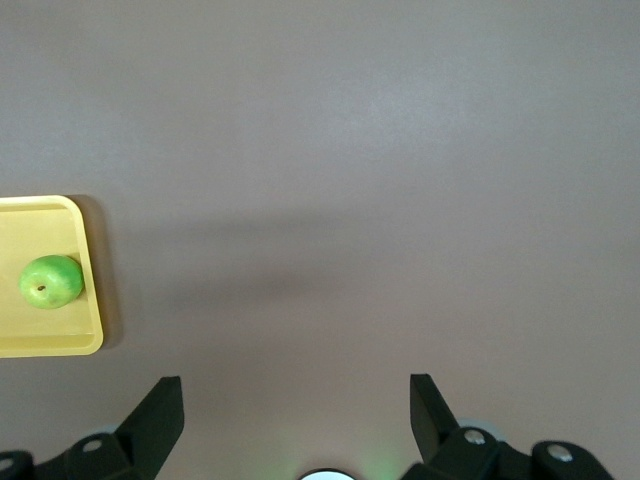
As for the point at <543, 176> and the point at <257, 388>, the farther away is the point at <257, 388>.
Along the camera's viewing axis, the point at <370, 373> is 65.4 cm out.
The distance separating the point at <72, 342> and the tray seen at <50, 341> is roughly 4.1 cm.
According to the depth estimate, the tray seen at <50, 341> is 65.0 cm from the camera.
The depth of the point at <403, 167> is 58.0 cm.
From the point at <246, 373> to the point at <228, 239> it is 23.6 cm.
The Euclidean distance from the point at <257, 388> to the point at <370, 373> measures 19.7 cm.
